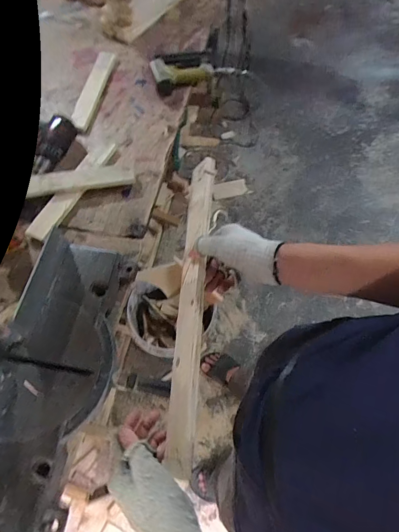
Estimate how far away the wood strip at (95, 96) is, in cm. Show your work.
Endpoints: (109, 52), (78, 128)
True size ≈ 22.2 cm
Apparent size = √((109 − 78)² + (128 − 52)²) = 82 px
Focal length ≈ 340 px
Depth = focal length × true size ÷ apparent size = 340 × 22.2 ÷ 82 = 92.0 cm
